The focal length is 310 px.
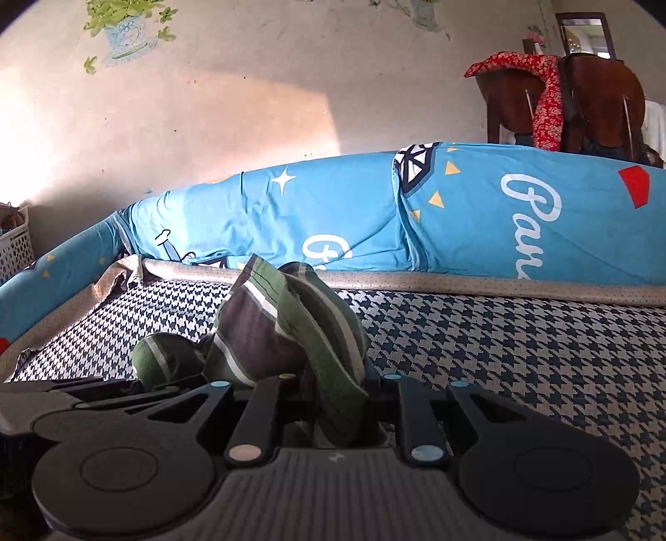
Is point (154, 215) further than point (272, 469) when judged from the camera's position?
Yes

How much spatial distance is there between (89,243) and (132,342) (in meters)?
0.357

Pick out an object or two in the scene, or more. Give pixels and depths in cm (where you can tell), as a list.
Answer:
- red floral cloth (548, 93): 72.1 cm
- brown wooden chair (583, 108)
- white perforated basket (15, 246)
- garment (282, 329)

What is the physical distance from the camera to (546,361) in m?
0.240

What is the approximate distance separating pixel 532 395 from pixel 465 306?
14.1cm

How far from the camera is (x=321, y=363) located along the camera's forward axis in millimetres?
110

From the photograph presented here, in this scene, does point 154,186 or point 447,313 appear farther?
point 154,186

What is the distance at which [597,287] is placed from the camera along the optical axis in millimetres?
289

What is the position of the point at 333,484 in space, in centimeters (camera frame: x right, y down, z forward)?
(0.0, 3.5, 4.8)

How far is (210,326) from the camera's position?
1.344 ft

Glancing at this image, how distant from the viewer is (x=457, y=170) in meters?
0.351

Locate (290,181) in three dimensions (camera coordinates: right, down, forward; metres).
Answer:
(-0.069, -0.165, 0.457)

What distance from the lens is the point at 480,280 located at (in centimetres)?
35.7

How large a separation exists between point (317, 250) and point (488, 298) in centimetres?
25.0

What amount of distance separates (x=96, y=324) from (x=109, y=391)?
466 mm

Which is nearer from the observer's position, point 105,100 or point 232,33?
point 105,100

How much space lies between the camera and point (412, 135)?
1.146 meters

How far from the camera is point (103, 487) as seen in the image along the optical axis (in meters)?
0.036
